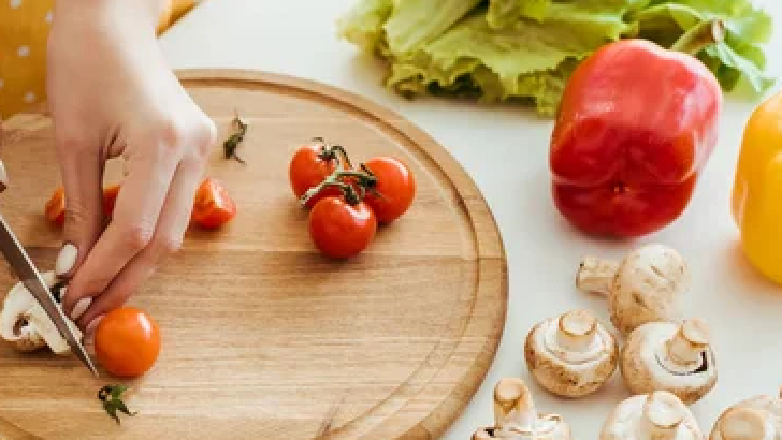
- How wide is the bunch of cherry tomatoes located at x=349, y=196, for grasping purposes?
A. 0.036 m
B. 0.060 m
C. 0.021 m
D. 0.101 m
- B
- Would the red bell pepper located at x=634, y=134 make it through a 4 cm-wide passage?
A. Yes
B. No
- B
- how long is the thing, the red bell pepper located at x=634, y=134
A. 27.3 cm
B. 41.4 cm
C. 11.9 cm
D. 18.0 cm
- C
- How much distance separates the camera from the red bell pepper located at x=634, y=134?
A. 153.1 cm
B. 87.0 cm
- B
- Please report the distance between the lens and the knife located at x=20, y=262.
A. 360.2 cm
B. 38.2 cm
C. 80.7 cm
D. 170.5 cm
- C
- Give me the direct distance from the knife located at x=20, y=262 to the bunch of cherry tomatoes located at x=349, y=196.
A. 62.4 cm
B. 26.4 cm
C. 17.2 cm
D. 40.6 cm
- C
